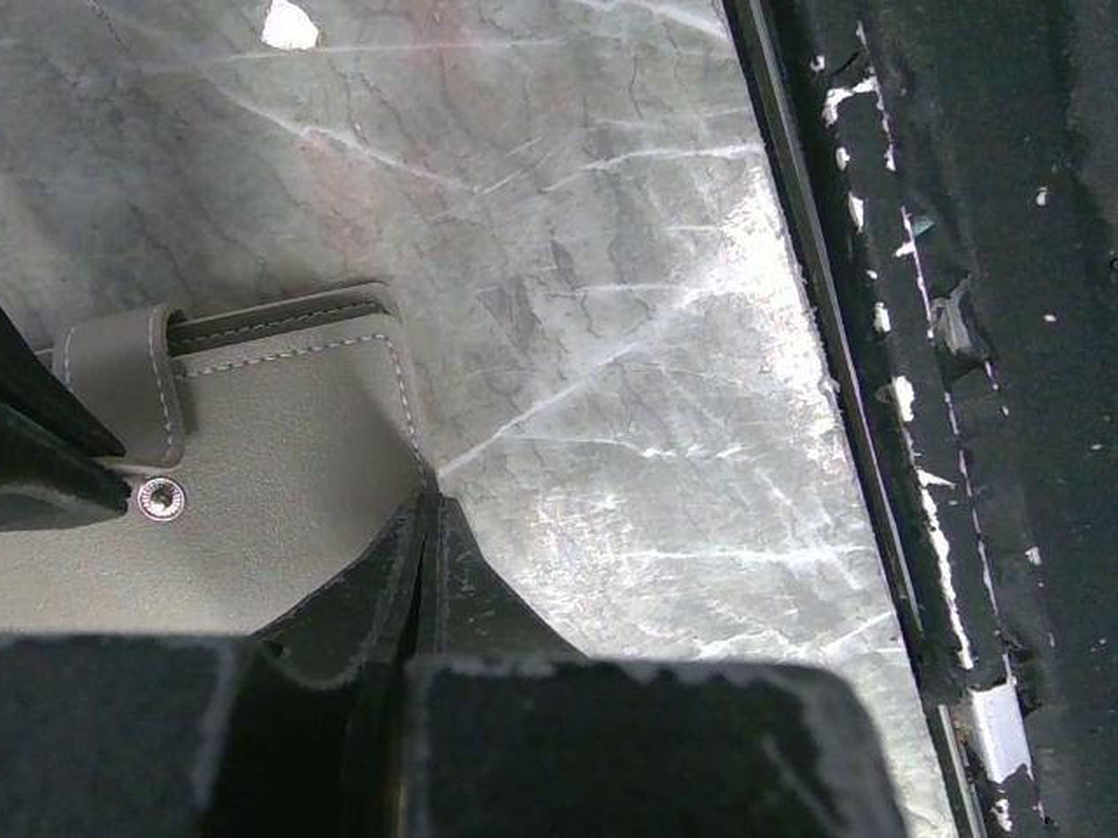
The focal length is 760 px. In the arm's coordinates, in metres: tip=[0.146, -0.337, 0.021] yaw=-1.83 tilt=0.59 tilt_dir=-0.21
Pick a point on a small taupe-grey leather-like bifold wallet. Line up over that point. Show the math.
Small taupe-grey leather-like bifold wallet: pixel (255, 402)
Where the gripper would land: (436, 485)
Gap right in the picture ≈ -0.032 m
Gap up in the picture ≈ 0.024 m
Picture right, in the arm's axes = (cos(yaw), sin(yaw)) = (cos(-1.83), sin(-1.83)) = (-0.256, -0.967)
Picture up, in the arm's axes = (-sin(yaw), cos(yaw)) = (0.967, -0.256)
Move = gap right × picture right + gap up × picture up = -0.032 × (-0.256, -0.967) + 0.024 × (0.967, -0.256) = (0.031, 0.025) m
New position = tip + move = (0.146, -0.337) + (0.031, 0.025) = (0.177, -0.312) m
Distance to move = √(0.031² + 0.025²) = 0.040 m
Lined up already (within 0.02 m)? 0.040 ≥ 0.02, so no
